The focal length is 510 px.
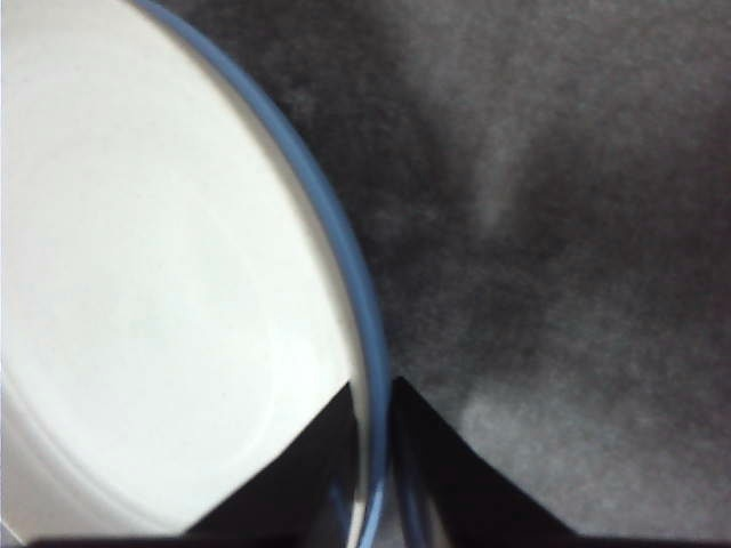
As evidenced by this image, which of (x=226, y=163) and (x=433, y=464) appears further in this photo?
(x=226, y=163)

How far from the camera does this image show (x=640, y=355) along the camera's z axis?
4.16 inches

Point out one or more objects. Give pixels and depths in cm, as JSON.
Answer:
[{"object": "desk", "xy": [548, 228], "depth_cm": 10.8}, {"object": "white plate", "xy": [147, 263], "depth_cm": 16.3}, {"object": "blue plate", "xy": [331, 216], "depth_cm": 11.7}]

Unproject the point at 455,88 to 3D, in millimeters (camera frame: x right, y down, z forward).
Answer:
(17, -39, 110)

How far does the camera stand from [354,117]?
12.2 centimetres

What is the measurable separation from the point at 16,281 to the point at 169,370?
0.078 m

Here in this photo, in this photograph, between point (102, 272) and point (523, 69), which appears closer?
point (523, 69)

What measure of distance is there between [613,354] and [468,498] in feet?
0.172

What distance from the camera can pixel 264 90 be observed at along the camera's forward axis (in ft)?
0.434

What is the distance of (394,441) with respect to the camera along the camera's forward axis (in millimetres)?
110

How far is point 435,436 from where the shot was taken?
0.092m

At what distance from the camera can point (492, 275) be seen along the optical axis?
0.382 feet

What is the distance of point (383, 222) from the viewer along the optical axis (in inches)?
4.99

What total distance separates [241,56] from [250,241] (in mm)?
48

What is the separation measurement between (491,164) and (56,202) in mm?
147

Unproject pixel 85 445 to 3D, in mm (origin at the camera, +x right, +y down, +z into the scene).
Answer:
(-116, 69, 207)

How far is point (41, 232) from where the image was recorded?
183 millimetres

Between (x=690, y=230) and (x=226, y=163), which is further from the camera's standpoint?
(x=226, y=163)
